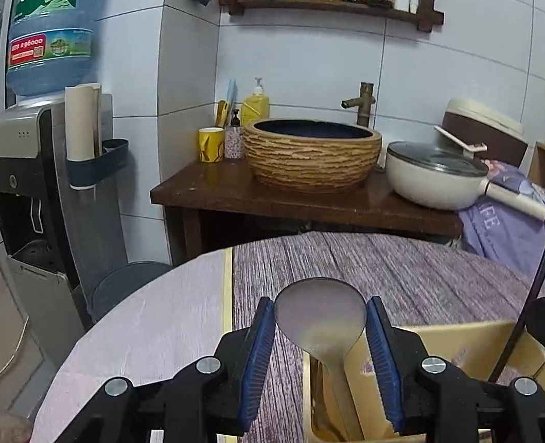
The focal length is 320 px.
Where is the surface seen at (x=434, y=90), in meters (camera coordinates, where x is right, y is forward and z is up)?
(0.556, 0.943, 0.470)

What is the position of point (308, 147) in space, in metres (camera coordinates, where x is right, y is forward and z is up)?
(0.078, 0.693, 0.166)

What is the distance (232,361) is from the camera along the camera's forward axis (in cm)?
8.4

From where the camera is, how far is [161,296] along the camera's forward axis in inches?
15.74

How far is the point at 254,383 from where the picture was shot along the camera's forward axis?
0.081m

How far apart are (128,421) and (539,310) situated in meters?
0.148

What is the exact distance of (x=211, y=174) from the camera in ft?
2.961

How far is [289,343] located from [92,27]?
2.886 feet

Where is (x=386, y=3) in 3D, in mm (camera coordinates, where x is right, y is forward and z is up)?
(327, 767, 682)

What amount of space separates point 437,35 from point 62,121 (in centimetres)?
115.7

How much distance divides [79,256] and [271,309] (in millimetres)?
802

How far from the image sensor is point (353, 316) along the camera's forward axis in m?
0.109

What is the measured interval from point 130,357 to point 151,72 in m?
0.689

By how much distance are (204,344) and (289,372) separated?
9.9 centimetres

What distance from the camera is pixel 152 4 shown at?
0.636 meters

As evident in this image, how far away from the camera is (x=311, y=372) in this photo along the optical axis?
0.138 m

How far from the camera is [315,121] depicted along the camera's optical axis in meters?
0.989

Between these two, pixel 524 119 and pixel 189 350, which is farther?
pixel 524 119

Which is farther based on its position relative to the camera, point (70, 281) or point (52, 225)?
point (70, 281)

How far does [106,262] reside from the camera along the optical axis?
2.822ft

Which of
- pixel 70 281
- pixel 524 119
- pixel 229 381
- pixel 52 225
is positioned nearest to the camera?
pixel 229 381

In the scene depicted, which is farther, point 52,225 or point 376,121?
point 376,121

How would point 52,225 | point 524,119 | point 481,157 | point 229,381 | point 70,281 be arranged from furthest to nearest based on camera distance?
point 524,119
point 481,157
point 70,281
point 52,225
point 229,381
